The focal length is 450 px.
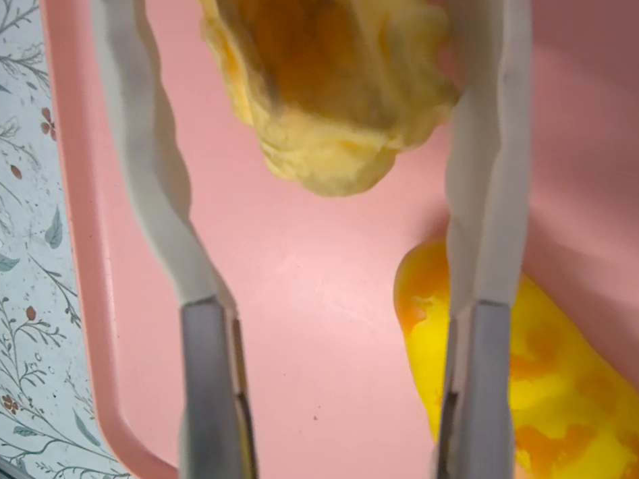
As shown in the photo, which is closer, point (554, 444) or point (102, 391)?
point (554, 444)

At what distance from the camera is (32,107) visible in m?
0.23

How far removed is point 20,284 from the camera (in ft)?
0.92

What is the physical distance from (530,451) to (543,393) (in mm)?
15

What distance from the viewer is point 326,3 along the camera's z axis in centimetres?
8.9

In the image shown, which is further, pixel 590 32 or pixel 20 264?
pixel 20 264

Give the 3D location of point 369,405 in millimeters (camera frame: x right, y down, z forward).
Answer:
(22, 65, 185)

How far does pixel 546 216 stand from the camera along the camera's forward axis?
0.436ft

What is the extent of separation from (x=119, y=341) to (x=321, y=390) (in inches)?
4.74

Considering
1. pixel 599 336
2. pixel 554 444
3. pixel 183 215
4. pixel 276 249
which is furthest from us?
pixel 276 249

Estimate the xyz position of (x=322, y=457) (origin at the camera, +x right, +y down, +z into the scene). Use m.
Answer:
(0.003, 0.095, 0.207)

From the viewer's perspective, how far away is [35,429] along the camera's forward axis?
1.087ft

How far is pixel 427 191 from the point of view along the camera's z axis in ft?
0.48

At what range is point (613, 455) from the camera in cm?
11.4

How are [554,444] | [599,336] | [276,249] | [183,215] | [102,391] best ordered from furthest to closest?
1. [102,391]
2. [276,249]
3. [599,336]
4. [554,444]
5. [183,215]

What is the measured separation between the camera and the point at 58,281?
0.26 m

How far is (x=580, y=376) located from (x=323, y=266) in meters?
0.09

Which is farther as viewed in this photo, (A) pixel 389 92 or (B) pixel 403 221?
(B) pixel 403 221

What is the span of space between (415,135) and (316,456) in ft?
0.54

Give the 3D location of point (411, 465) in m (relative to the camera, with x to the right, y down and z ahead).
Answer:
(0.040, 0.090, 0.185)

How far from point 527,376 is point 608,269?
1.64 inches

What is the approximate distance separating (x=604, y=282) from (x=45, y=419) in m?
0.35

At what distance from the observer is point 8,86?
9.10 inches
